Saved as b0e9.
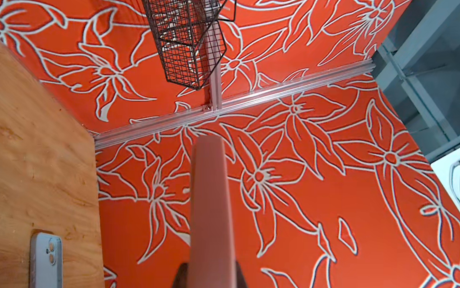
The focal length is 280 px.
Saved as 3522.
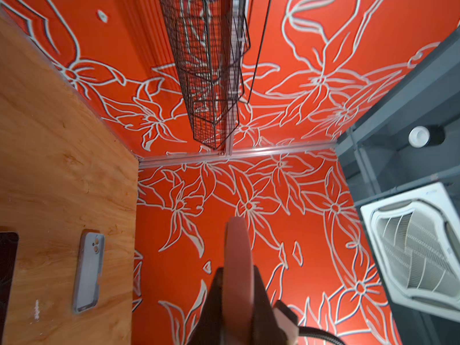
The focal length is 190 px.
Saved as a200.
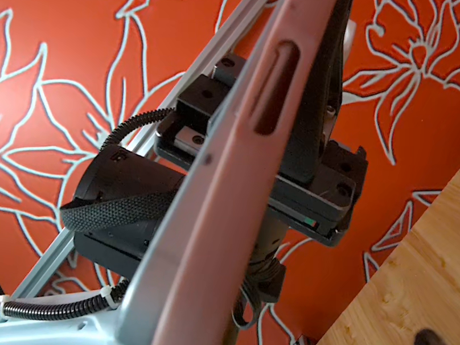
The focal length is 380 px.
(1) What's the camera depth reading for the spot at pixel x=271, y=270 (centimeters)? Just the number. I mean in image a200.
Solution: 25.1
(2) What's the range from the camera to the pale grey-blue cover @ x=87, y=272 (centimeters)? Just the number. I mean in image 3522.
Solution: 44.9
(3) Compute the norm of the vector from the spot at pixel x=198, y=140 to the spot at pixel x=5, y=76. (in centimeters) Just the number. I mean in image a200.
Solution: 57.4
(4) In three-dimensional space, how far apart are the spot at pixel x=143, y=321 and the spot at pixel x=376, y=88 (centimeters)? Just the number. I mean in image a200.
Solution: 63.4
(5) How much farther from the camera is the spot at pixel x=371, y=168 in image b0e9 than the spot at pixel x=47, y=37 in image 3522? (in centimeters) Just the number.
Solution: 49.8
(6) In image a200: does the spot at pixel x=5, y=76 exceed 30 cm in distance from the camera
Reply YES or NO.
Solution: YES
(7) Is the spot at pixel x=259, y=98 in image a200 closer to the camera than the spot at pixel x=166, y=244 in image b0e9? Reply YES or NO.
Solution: YES
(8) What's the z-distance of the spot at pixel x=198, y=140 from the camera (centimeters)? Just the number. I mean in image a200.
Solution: 19.1
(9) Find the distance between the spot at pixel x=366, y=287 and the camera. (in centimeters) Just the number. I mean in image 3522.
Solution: 76.6
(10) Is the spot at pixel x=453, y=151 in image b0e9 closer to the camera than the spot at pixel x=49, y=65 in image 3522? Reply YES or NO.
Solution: NO
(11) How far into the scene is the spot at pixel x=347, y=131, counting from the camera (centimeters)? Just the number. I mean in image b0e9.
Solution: 91.2
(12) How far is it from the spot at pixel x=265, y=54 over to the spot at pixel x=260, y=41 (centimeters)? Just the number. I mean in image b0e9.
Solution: 6.2
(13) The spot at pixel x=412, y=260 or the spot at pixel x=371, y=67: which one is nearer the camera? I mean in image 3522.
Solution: spot at pixel x=371, y=67
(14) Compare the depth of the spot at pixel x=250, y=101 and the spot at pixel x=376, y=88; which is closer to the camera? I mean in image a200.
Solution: spot at pixel x=250, y=101
